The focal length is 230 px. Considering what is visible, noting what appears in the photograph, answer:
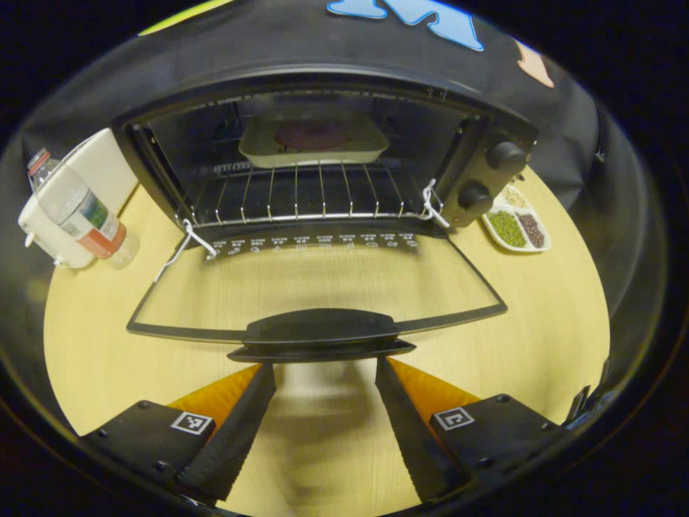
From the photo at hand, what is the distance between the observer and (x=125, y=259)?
199 millimetres

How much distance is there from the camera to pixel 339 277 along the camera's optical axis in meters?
0.217

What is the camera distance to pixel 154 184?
143 mm

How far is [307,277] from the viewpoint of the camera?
214mm

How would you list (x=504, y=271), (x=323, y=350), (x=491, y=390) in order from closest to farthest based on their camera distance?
(x=323, y=350) → (x=491, y=390) → (x=504, y=271)

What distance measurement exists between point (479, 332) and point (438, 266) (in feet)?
0.311

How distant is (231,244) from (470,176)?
0.253m

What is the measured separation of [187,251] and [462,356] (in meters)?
0.315

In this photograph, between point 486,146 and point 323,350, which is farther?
point 486,146

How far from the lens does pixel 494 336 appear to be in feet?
0.654

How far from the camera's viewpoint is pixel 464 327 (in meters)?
0.203

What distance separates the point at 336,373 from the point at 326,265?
11.6 cm

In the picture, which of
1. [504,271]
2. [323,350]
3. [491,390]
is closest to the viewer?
[323,350]

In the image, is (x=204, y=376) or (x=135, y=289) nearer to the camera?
(x=204, y=376)

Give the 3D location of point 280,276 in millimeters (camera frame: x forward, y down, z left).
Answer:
(212, 20, 60)

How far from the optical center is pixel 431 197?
0.219m

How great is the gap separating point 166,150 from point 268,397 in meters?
0.233

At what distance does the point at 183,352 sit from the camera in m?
0.161

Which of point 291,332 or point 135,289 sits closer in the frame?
point 291,332

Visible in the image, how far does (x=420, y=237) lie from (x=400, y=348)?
0.165 metres

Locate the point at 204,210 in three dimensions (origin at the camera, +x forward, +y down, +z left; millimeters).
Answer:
(211, -61, 151)

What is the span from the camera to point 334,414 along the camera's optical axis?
152 mm

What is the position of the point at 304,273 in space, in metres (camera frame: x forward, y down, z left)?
(0.216, 0.016, 0.038)
